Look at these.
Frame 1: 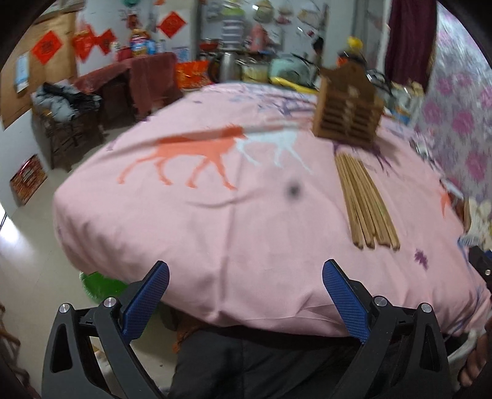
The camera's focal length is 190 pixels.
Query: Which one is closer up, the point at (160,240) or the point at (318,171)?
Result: the point at (160,240)
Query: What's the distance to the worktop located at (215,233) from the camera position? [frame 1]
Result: ~7.4 inches
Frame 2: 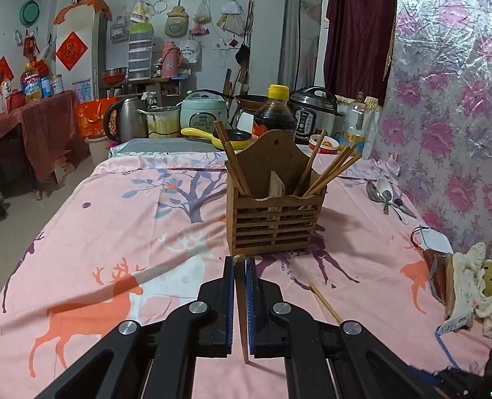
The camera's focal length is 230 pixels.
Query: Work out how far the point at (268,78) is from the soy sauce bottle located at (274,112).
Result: ~83.4 inches
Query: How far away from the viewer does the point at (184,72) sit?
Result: ~78.8 inches
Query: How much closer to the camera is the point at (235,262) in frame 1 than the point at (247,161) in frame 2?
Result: 7.2 inches
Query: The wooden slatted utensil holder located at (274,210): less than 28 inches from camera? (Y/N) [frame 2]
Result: Y
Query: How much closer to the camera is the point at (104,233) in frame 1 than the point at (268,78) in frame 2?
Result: 77.0 inches
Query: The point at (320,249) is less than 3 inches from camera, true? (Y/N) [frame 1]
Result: N
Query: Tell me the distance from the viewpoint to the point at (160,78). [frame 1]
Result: ~57.8 inches
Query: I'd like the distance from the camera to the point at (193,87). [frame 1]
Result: ~68.7 inches
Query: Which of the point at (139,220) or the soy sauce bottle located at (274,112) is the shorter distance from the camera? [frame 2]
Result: the soy sauce bottle located at (274,112)
